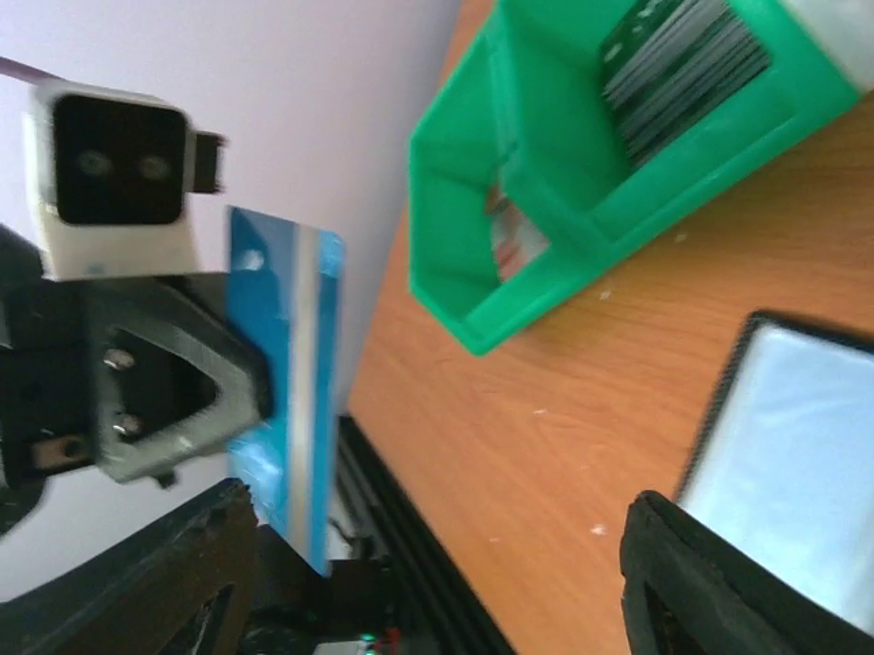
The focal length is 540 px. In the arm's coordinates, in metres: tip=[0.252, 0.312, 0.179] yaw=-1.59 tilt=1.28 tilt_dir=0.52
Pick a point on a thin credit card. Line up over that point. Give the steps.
Thin credit card: at (287, 265)
Going straight down, the gripper lands: right of the image
Gap right in the image ≈ -0.021 m
Gap up in the image ≈ 0.055 m
Image right, in the arm's axes = (cos(yaw), sin(yaw)) = (cos(-1.59), sin(-1.59)) = (-0.019, -1.000)
Image up, in the arm's axes = (-sin(yaw), cos(yaw)) = (1.000, -0.019)
Move = gap right × image right + gap up × image up = -0.021 × (-0.019, -1.000) + 0.055 × (1.000, -0.019) = (0.055, 0.020) m
Goal = tip + move = (0.252, 0.312) + (0.055, 0.020) = (0.307, 0.332) m
Distance to move = √(0.055² + 0.020²) = 0.059 m
Lined up before moving (within 0.02 m)? 0.059 ≥ 0.02, so no
